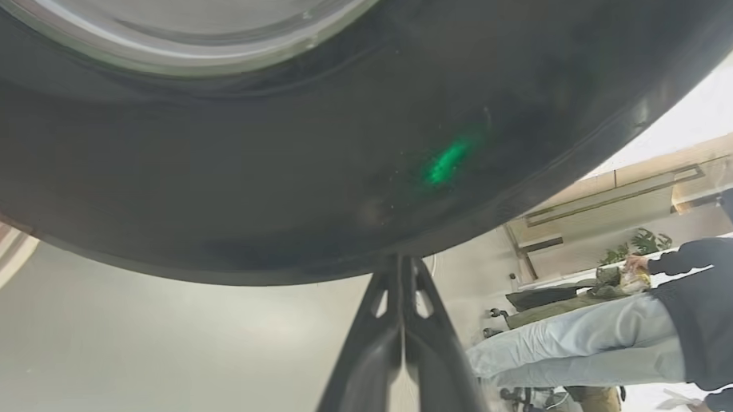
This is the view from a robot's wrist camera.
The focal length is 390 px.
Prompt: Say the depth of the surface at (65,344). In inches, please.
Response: Around 17.8 inches

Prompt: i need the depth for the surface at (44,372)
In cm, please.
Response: Around 42.4 centimetres

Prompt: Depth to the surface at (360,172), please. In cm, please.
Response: Around 16.2 centimetres

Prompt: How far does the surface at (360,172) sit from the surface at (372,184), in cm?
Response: Around 0.7 centimetres

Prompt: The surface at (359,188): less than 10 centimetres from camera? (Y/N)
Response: N

